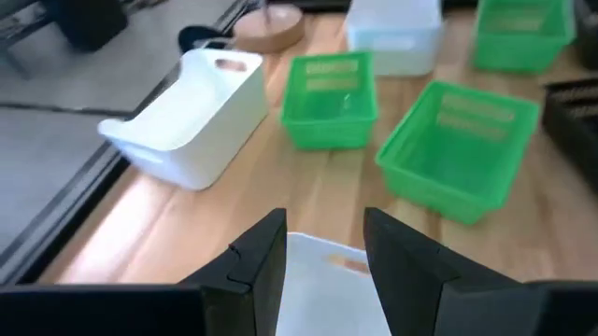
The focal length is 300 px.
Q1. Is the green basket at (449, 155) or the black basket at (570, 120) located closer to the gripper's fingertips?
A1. the green basket

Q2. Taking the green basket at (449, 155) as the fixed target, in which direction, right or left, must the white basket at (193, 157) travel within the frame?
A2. right

